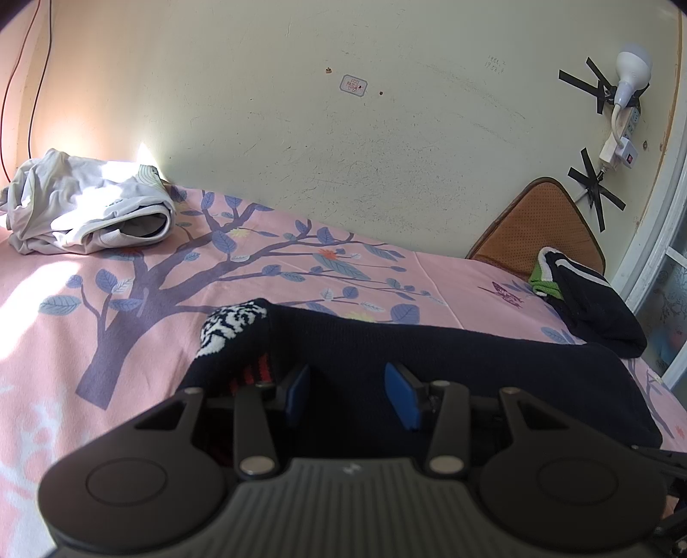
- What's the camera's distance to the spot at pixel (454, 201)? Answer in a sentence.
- From the viewpoint of this photo, the spot at pixel (454, 201) is 47.9 centimetres away.
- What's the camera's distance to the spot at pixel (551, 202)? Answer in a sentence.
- From the viewpoint of this photo, the spot at pixel (551, 202) is 48.0 centimetres away.
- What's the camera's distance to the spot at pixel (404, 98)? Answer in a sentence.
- From the viewpoint of this photo, the spot at pixel (404, 98) is 38.4 centimetres away.
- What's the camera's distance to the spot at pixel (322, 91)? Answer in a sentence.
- From the viewpoint of this photo, the spot at pixel (322, 91) is 36.5 centimetres away.
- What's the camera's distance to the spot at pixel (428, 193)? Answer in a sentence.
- From the viewpoint of this photo, the spot at pixel (428, 193) is 46.7 centimetres away.
